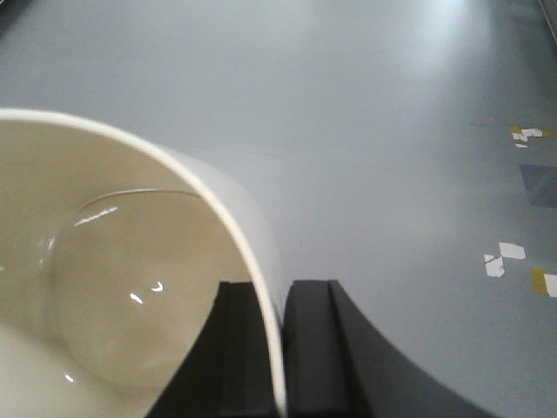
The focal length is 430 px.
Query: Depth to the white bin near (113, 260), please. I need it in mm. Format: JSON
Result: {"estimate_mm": 178}
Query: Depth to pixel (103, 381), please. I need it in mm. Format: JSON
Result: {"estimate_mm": 173}
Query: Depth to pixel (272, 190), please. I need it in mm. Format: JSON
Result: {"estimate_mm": 1423}
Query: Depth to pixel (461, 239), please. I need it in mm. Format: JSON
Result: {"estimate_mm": 1289}
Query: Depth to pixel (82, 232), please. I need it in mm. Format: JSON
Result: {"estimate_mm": 173}
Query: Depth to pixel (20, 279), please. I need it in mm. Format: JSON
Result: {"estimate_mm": 165}
